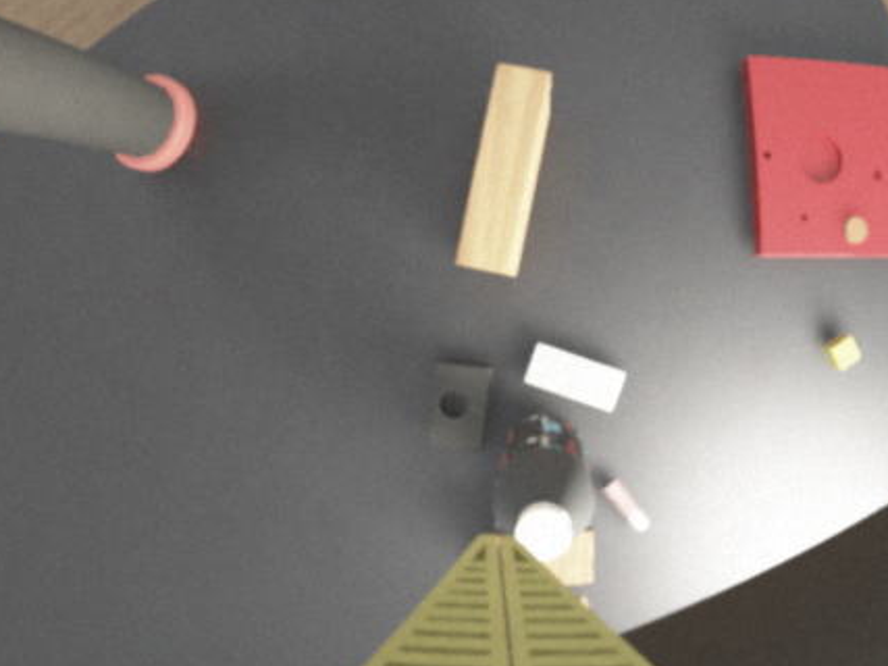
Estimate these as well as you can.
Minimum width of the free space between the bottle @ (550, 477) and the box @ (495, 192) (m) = 0.113
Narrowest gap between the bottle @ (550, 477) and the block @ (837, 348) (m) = 0.221
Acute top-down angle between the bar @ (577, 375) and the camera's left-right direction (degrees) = 19
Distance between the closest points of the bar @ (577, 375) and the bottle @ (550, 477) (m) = 0.020
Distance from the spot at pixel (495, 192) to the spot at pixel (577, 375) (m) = 0.169
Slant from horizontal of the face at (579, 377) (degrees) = 0
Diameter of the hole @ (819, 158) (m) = 0.043
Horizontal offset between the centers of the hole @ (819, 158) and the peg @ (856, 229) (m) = 0.066
